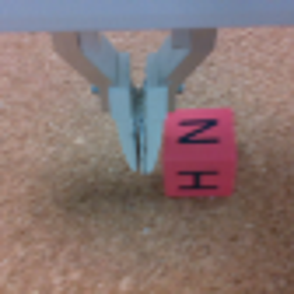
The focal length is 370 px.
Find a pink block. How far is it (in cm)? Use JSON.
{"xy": [201, 152], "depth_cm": 17.7}
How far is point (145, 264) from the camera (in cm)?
17.9
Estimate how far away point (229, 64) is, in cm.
26.5
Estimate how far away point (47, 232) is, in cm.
19.4
